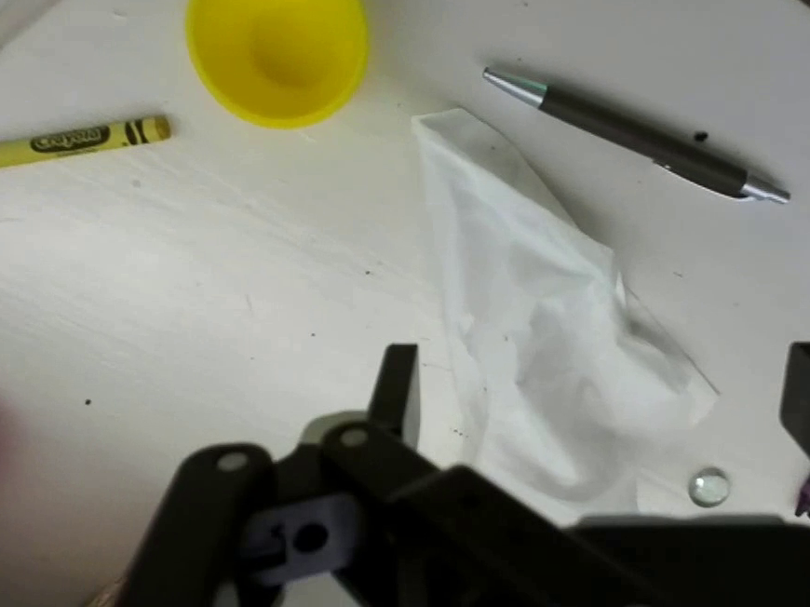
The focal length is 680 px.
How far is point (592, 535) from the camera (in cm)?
9.2
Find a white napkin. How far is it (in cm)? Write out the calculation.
Location: (581, 398)
Edge pixels: (452, 368), (611, 251)
Apparent span = sqrt((611 - 452)**2 + (368 - 251)**2) = 197 px
Real span ~ 8.5 cm
Distance = focal length * real span / apparent span = 680 * 8.5 / 197 = 29.3 cm
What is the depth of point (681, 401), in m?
0.311
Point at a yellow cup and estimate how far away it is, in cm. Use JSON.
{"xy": [275, 14], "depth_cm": 25.0}
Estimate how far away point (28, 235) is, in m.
0.268
